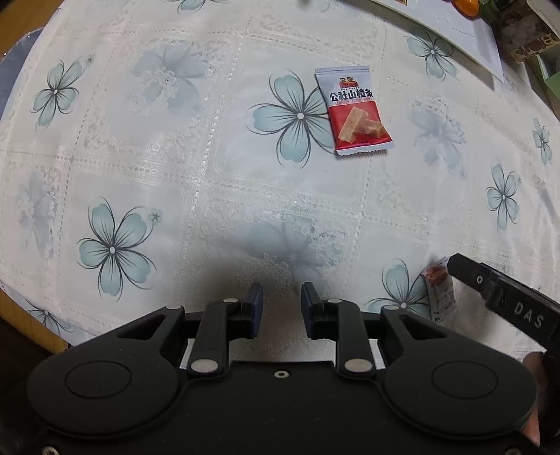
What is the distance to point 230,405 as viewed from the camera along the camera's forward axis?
4.7 cm

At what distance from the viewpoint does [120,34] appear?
6.47 inches

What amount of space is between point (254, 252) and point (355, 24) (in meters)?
0.237

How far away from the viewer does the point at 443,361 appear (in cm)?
5.4

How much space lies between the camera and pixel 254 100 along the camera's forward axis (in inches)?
7.32

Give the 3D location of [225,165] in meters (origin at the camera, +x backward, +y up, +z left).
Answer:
(-0.186, 0.047, 0.043)

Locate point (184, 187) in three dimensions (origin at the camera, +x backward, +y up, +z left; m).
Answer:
(-0.183, 0.030, 0.073)

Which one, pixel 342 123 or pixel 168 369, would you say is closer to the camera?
pixel 168 369

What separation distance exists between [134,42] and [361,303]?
12.44 inches

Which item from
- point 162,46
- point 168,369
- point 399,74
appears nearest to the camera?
point 168,369

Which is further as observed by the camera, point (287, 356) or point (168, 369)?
point (287, 356)

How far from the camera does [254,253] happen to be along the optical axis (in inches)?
7.56

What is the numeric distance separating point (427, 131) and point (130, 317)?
1.021 feet

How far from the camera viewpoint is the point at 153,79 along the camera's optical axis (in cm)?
17.4

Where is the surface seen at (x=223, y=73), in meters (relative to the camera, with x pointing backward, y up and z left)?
(-0.181, 0.126, 0.048)

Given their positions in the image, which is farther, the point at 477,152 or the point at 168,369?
the point at 477,152

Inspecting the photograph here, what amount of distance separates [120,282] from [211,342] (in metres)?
0.155

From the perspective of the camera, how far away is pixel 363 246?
20.2cm

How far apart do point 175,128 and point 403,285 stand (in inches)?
9.04

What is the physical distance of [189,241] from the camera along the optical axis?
0.186 m

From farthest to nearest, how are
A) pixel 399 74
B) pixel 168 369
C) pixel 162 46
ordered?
pixel 399 74 > pixel 162 46 > pixel 168 369

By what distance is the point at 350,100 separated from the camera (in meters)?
0.184

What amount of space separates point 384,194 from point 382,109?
0.076 metres
